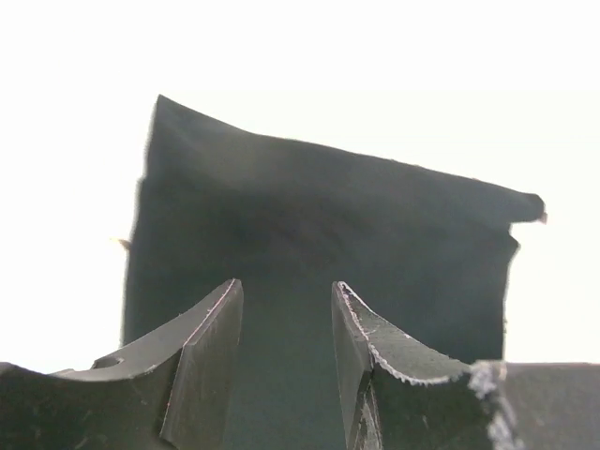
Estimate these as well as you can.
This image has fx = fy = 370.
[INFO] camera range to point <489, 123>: 27 cm.
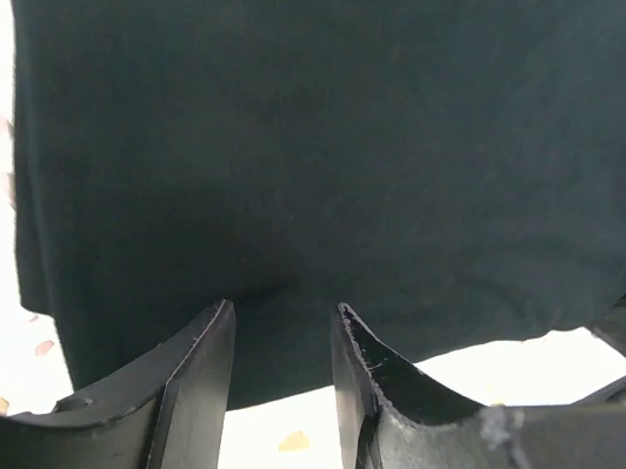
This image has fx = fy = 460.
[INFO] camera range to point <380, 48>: 16 cm.
